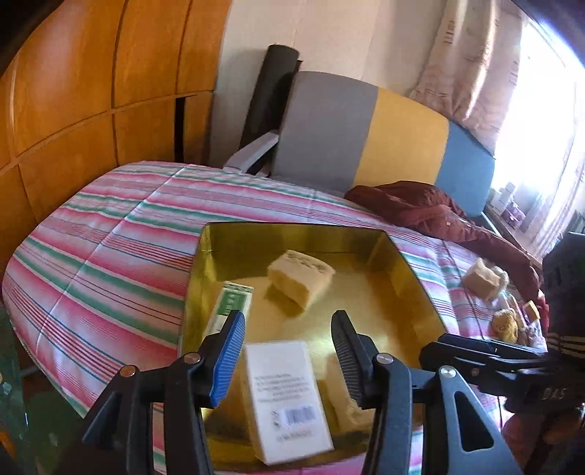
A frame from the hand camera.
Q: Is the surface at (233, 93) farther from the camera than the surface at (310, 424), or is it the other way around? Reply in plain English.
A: When the surface at (233, 93) and the surface at (310, 424) are compared by camera distance, the farther is the surface at (233, 93).
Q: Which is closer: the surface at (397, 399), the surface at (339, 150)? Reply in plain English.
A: Of the surface at (339, 150) and the surface at (397, 399), the one nearer the lens is the surface at (397, 399).
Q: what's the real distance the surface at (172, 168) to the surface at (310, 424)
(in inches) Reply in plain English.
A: distance from the surface at (172, 168) to the surface at (310, 424) is roughly 23.1 inches
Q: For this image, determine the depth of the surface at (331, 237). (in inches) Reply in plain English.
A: The surface at (331, 237) appears at a camera distance of 13.0 inches.
